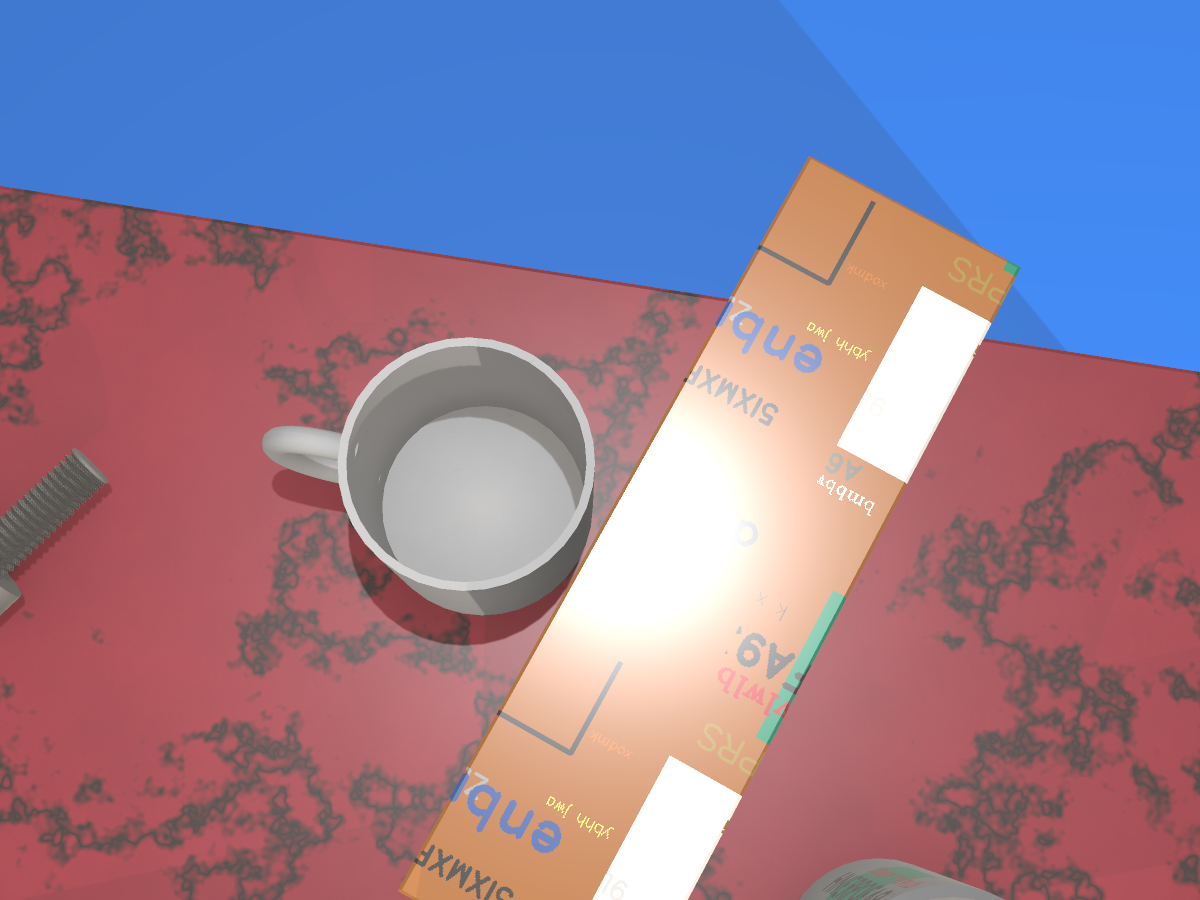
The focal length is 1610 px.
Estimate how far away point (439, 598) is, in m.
0.60
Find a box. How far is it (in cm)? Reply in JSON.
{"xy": [721, 559], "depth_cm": 37.2}
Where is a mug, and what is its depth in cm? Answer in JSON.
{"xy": [461, 473], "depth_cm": 66.3}
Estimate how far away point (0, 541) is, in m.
0.63
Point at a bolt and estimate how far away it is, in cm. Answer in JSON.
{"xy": [43, 515], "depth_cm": 63.6}
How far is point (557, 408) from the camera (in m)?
0.61
